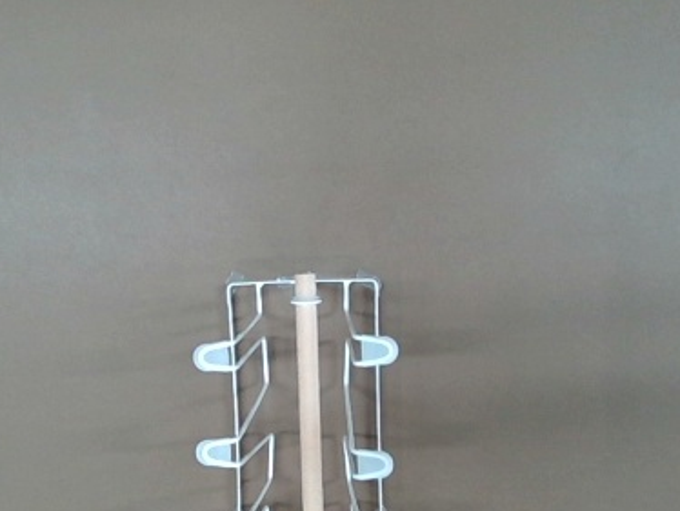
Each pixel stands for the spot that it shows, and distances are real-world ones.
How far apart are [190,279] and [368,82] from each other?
9.08 inches

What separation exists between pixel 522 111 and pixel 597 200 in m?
0.102

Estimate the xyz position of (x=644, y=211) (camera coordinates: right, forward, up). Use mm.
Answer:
(267, 643, 37)

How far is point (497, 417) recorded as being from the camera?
63.9cm

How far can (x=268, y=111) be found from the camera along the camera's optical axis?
62.4 cm

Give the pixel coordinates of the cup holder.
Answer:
[302, 446]

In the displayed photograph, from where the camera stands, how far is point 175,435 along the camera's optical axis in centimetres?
62.3

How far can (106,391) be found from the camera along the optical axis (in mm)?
619

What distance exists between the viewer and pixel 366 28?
62.7 centimetres

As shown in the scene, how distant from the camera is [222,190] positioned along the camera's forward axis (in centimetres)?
62.2

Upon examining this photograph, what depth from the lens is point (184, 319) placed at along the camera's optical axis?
62.2cm

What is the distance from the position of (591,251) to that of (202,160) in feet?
1.157

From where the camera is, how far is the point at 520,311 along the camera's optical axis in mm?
639

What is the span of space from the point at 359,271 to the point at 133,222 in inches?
8.03

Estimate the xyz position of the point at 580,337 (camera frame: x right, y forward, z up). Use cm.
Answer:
(21.6, 64.2, -7.4)
